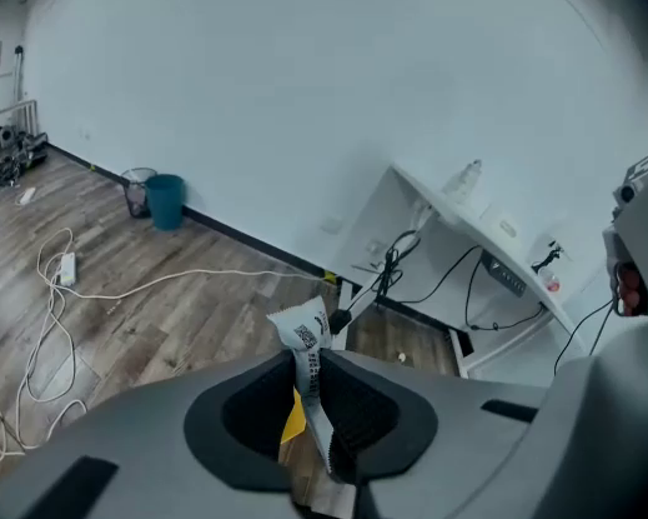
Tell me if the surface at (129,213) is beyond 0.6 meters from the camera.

yes

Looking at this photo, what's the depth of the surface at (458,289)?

1.099 meters

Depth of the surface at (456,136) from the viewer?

0.658 meters

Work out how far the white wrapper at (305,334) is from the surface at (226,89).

1.124 meters

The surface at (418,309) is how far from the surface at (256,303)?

1.050 meters

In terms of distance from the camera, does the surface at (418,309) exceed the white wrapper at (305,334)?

yes

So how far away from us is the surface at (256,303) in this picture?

0.918 meters

